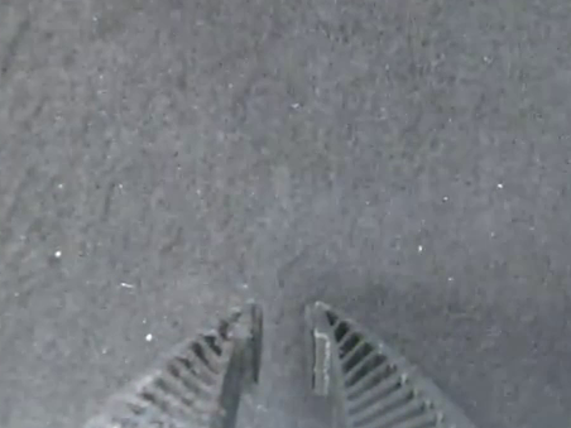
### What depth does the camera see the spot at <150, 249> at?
6 inches

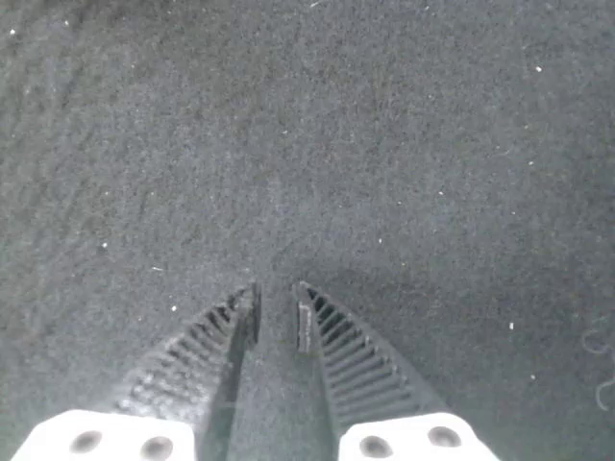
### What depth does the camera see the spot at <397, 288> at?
6 inches

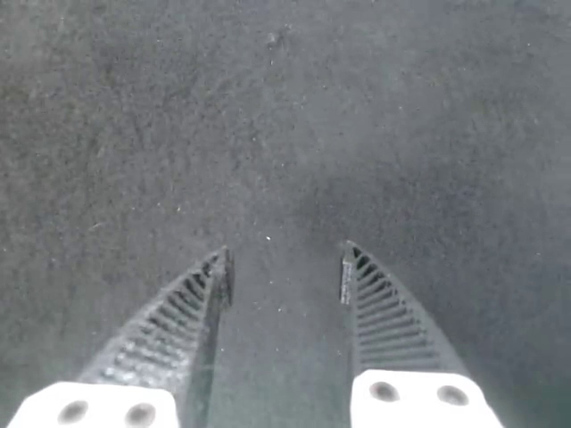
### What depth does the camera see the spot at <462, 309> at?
6 inches

